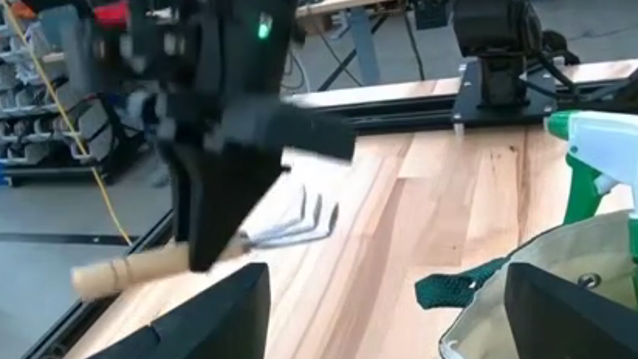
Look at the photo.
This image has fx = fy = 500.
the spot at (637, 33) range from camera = 107.1 in.
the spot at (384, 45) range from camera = 132.7 in.
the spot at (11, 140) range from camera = 114.2 in.
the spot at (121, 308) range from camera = 19.3 in.
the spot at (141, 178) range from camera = 111.5 in.
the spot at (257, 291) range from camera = 3.7 in.
